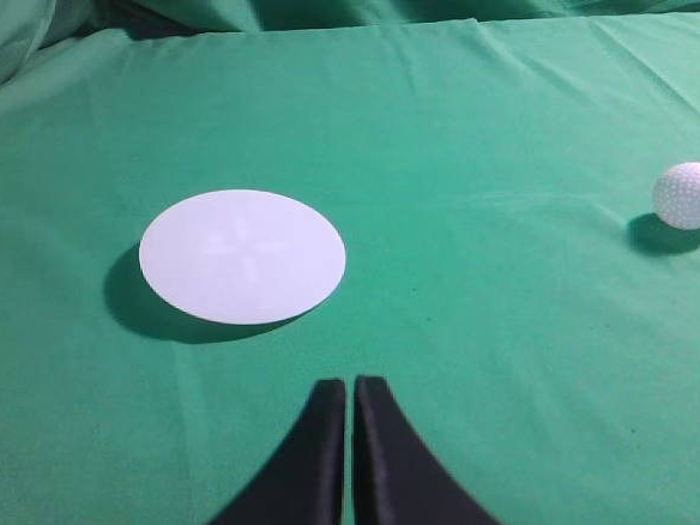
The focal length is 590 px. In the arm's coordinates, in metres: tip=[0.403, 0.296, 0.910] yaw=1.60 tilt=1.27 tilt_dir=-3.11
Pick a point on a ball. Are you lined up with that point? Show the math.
Ball: pixel (689, 195)
Spot straight below the gripper: below the picture
Gap right in the picture ≈ 0.197 m
Gap up in the picture ≈ 0.224 m
Picture right, in the arm's axes = (cos(yaw), sin(yaw)) = (cos(1.60), sin(1.60)) = (-0.029, 1.000)
Picture up, in the arm's axes = (-sin(yaw), cos(yaw)) = (-1.000, -0.029)
Move = gap right · picture right + gap up · picture up = 0.197 · (-0.029, 1.000) + 0.224 · (-1.000, -0.029) = (-0.230, 0.191) m
Target = tip + move = (0.403, 0.296) + (-0.230, 0.191) = (0.173, 0.487) m
Length of the move = √((-0.230)² + 0.191²) = 0.299 m
Lined up (within 0.02 m)? 0.299 ≥ 0.02, so no
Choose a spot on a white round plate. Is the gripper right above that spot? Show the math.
White round plate: pixel (242, 255)
Spot straight below the gripper: below the picture
Gap right in the picture ≈ -0.065 m
Gap up in the picture ≈ 0.200 m
Picture right, in the arm's axes = (cos(yaw), sin(yaw)) = (cos(1.60), sin(1.60)) = (-0.029, 1.000)
Picture up, in the arm's axes = (-sin(yaw), cos(yaw)) = (-1.000, -0.029)
Move = gap right · picture right + gap up · picture up = -0.065 · (-0.029, 1.000) + 0.200 · (-1.000, -0.029) = (-0.198, -0.071) m
Target = tip + move = (0.403, 0.296) + (-0.198, -0.071) = (0.205, 0.225) m
Length of the move = √((-0.198)² + (-0.071)²) = 0.210 m
Lined up (within 0.02 m)? 0.210 ≥ 0.02, so no
